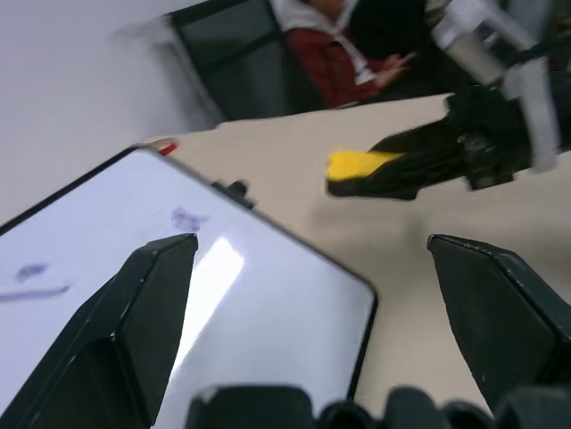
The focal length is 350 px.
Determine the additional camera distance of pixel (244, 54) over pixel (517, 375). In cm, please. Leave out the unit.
81.6
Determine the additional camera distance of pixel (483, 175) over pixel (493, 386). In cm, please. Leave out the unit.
14.2
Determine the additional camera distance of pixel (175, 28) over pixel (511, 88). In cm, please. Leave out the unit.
64.8
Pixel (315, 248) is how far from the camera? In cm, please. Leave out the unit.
24.2
